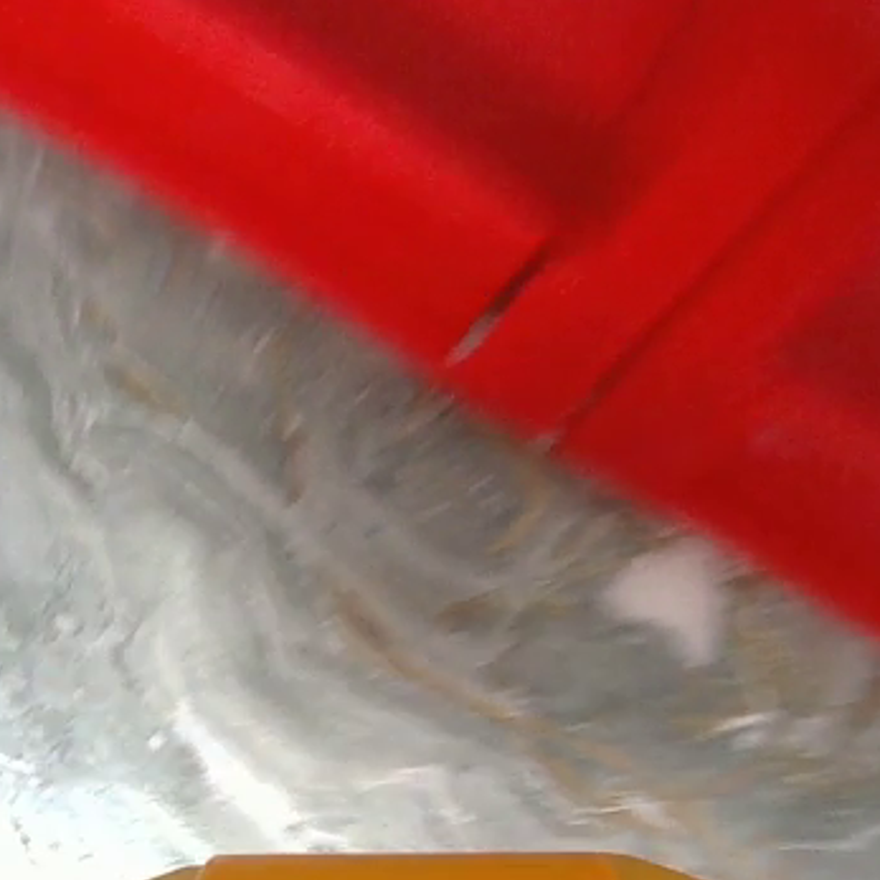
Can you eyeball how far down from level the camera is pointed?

About 82 degrees

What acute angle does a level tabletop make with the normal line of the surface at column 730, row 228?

About 39 degrees

